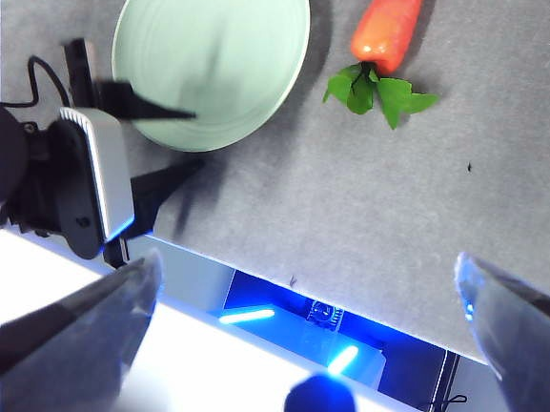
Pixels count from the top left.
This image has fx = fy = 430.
If the robot kept only the left half of the image, would the carrot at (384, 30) still be visible? no
Would a sideways shift to the camera's left take the gripper away from or toward the carrot? away from
